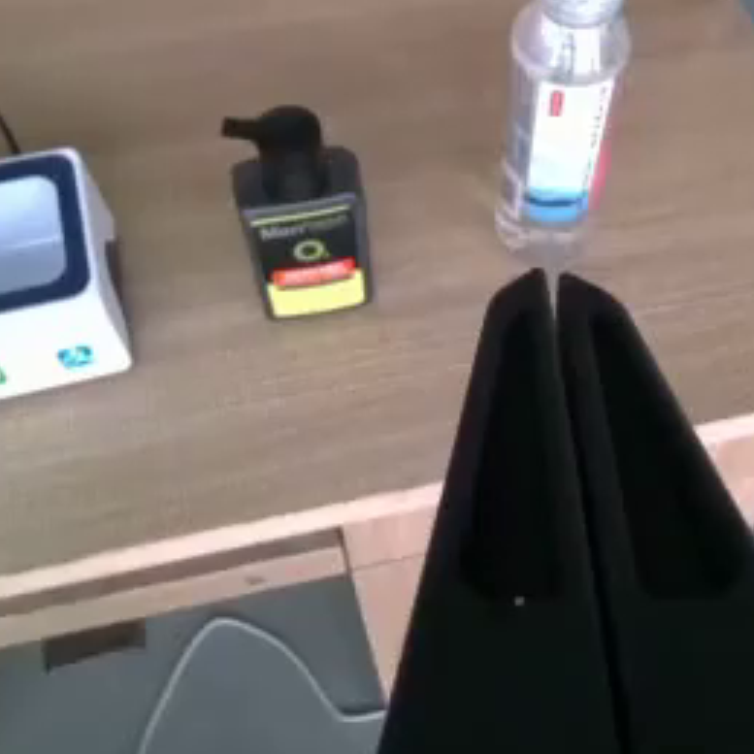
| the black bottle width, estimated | 6.1 cm |
